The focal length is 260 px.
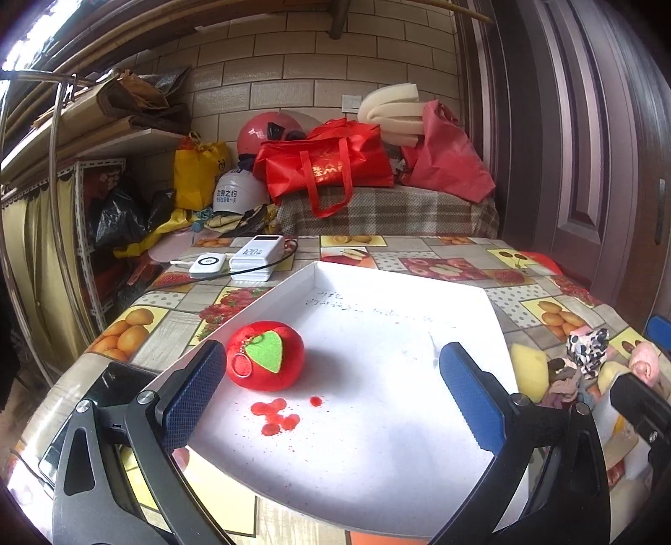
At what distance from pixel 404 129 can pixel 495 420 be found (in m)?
0.89

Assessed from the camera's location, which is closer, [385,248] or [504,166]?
[385,248]

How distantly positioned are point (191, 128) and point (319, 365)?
1154 mm

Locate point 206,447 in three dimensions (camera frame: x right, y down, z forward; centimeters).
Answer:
(-9.0, 12.4, 13.8)

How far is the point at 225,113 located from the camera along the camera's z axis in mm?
883

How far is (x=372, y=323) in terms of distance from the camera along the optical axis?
0.988 ft

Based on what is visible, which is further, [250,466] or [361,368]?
[361,368]

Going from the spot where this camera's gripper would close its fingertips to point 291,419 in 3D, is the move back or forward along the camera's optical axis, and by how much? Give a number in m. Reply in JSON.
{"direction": "forward", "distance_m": 0.041}

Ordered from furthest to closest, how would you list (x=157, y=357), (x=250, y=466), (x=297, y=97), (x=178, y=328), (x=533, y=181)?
(x=297, y=97)
(x=533, y=181)
(x=178, y=328)
(x=157, y=357)
(x=250, y=466)

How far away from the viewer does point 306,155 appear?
0.69 meters

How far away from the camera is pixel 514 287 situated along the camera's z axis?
39.1cm

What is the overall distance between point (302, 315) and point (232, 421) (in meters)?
0.17

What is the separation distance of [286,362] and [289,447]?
0.214 ft

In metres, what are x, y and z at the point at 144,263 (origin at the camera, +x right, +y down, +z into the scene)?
(-0.683, -0.038, 0.761)

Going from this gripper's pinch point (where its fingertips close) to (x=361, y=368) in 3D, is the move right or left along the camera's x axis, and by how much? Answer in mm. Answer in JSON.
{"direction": "right", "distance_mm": 27}

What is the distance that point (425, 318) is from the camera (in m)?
0.31

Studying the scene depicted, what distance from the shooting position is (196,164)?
72.3 centimetres

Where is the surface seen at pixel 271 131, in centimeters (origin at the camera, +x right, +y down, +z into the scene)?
(-19.9, -46.6, 73.3)

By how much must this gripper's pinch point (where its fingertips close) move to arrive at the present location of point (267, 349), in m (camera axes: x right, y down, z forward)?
(-0.045, 0.018, 0.042)

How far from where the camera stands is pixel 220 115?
88.3 cm

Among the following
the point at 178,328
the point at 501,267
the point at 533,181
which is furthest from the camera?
the point at 533,181

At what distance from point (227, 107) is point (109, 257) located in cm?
80.0

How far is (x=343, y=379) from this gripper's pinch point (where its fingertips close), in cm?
10.4

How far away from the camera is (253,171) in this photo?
2.461 ft

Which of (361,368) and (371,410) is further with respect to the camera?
(361,368)

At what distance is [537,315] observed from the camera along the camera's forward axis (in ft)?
1.01

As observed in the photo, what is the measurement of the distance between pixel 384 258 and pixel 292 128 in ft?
1.92
